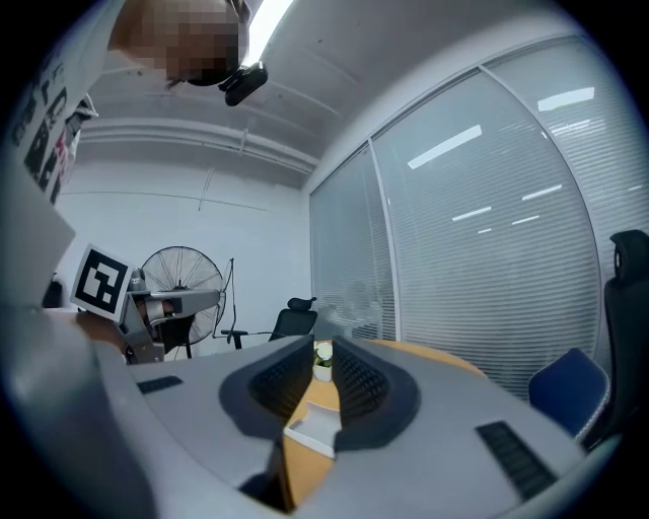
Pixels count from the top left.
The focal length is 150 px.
the spot at 454,195 depth (from camera) - 0.65 metres.
camera-to-spot at 212,226 distance - 1.49 metres.
the spot at 268,325 z distance from camera - 1.56 metres.
the spot at 212,226 distance from the spot at 192,310 - 1.81 metres.
depth reading for the spot at 370,248 - 1.13 metres.
the spot at 192,310 distance from viewpoint - 0.15 metres.
the spot at 351,329 depth value - 1.23 metres.
depth of the spot at 352,230 - 1.31 metres.
